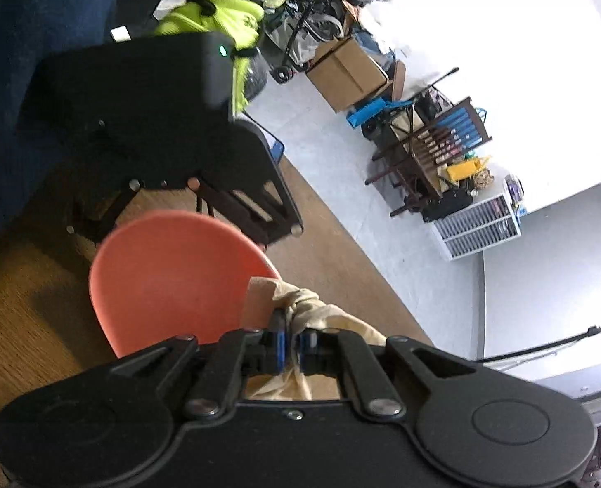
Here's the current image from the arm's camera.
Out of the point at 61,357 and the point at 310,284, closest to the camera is the point at 61,357.
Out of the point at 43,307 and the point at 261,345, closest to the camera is the point at 261,345.
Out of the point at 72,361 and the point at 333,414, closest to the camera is the point at 333,414.
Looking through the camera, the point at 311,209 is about 48 cm away.
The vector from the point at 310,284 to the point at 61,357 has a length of 32 cm.
